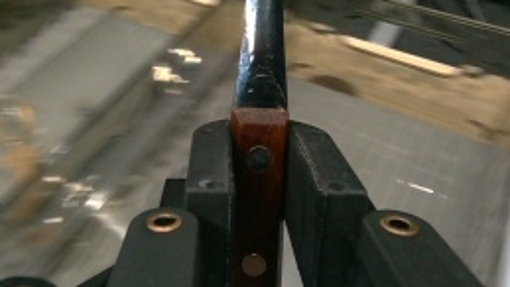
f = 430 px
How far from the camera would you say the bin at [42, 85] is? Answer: about 33.5 centimetres
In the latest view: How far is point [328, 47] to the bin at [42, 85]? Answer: about 23.2 centimetres
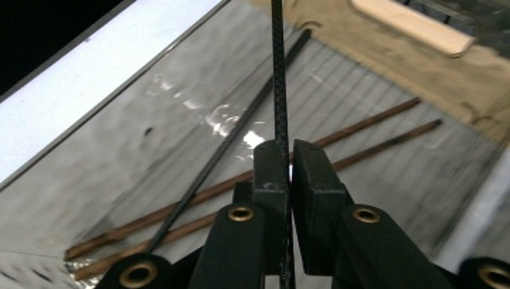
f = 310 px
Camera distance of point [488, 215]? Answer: about 18.0 centimetres
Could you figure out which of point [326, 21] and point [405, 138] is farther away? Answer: point [326, 21]
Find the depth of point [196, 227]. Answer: about 19.0 centimetres
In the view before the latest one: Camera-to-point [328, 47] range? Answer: about 33.6 centimetres
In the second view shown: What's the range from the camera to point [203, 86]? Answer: about 20.7 centimetres
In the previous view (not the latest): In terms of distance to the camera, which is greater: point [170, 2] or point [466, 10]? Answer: point [466, 10]
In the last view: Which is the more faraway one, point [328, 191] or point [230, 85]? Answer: point [230, 85]
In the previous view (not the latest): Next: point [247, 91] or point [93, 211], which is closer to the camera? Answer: point [247, 91]
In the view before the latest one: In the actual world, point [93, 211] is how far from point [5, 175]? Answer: about 8.4 centimetres
